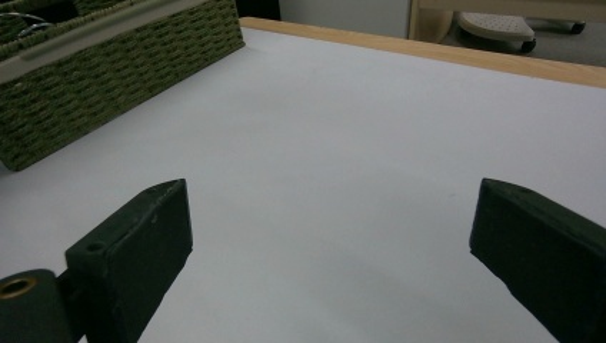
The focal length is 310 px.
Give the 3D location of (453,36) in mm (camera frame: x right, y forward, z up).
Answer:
(871, 1777, 776)

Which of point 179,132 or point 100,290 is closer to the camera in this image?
point 100,290

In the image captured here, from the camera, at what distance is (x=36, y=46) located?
328 mm

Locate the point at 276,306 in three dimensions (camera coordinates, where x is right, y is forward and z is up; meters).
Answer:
(-0.017, 0.205, -0.090)

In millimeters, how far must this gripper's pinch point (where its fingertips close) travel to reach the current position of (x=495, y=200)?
52

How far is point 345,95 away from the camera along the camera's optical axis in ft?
1.250

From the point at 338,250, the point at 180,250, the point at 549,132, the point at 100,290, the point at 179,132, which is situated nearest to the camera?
the point at 100,290

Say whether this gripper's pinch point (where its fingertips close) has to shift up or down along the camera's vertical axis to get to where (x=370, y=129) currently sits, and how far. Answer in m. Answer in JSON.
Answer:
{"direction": "up", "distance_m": 0.050}

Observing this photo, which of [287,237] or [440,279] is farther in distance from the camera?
[287,237]

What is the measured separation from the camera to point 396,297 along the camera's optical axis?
0.199 m

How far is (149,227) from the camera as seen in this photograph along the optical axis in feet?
0.242

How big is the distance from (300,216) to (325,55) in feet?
0.998

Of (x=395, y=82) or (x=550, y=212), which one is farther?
(x=395, y=82)

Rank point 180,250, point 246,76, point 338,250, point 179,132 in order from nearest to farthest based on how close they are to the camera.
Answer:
point 180,250
point 338,250
point 179,132
point 246,76

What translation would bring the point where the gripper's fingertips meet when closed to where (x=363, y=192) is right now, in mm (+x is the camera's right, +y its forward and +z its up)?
(44, 154, -12)

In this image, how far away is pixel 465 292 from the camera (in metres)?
0.195

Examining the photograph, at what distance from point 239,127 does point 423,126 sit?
20.2cm

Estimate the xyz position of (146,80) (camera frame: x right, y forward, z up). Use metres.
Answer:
(-0.216, 0.428, 0.125)

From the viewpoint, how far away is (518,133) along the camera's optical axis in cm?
29.2

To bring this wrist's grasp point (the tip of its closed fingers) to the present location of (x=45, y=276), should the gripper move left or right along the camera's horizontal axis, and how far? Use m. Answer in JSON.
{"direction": "left", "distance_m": 0.059}

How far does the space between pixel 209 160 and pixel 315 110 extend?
13.4 cm

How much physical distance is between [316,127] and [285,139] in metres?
0.037

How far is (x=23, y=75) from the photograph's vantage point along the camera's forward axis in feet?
1.082

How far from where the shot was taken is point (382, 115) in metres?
0.342

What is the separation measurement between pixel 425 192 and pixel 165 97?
368mm

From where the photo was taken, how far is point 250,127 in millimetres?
358

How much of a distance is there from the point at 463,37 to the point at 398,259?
193.3cm
